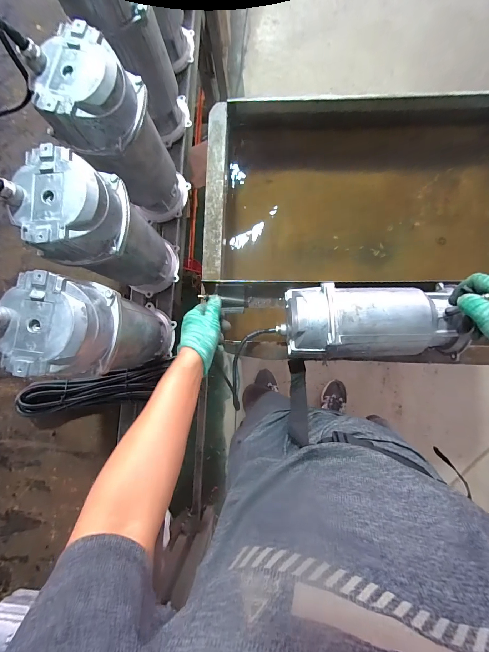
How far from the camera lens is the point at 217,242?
0.63m

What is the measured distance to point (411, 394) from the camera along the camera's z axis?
1351 millimetres

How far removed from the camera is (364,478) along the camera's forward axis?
0.31 m

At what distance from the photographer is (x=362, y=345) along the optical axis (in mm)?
478

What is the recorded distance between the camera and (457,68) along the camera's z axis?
1482 millimetres

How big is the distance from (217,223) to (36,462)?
646 millimetres

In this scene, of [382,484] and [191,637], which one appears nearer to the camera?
[191,637]

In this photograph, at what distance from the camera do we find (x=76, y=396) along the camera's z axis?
582 mm

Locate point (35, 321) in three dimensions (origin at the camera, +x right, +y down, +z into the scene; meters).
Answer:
(-0.238, -0.005, 0.324)

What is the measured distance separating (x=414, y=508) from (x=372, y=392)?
1.19 metres

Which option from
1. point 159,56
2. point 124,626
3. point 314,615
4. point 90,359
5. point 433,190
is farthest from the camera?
point 433,190

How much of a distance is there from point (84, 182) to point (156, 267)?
0.21 m

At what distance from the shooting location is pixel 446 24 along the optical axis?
1584 mm

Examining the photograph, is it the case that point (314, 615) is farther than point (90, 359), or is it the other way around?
point (90, 359)

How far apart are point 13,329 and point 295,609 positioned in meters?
0.37

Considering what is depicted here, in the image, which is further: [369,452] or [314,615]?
[369,452]

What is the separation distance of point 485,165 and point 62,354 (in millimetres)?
1042

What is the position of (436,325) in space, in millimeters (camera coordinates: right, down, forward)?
(318, 0, 471)

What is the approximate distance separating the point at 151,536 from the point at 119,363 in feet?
0.72

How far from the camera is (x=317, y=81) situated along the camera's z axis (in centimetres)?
155.6

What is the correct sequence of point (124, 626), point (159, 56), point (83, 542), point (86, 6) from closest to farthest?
point (124, 626)
point (83, 542)
point (86, 6)
point (159, 56)

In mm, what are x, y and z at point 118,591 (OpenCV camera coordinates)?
(-105, 222, 238)

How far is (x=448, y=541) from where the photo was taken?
0.773 ft
